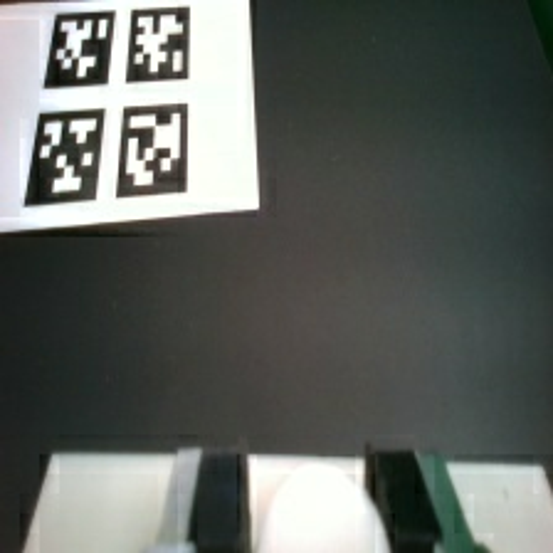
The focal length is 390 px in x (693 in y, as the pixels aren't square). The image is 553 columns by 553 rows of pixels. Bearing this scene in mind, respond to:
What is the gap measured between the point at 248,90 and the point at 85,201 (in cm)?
12.7

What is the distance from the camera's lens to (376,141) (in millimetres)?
297

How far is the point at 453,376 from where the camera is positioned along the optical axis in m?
0.24

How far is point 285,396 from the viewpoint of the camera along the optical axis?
0.765 feet

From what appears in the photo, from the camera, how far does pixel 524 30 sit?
343mm

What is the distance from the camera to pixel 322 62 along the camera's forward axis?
1.049ft

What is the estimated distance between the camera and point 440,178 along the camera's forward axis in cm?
28.9

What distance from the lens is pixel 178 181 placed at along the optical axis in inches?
10.91

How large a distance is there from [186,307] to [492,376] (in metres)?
0.19

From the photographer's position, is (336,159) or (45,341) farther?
(336,159)

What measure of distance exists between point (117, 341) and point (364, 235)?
0.543 feet

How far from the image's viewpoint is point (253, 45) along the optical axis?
1.055 ft

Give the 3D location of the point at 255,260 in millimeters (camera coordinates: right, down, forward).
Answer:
(-17, -4, 261)

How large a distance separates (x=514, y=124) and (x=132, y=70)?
30.2 cm

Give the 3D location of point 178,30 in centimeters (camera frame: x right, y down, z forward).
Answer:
(-8.4, -11.2, 32.2)

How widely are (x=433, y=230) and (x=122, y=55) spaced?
249mm

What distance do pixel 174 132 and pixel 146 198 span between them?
0.125ft

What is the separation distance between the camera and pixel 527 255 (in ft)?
0.89

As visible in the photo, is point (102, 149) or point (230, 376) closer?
point (230, 376)

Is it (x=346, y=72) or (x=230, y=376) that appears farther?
(x=346, y=72)

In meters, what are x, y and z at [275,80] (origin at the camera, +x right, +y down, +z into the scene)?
(-0.004, -0.086, 0.311)
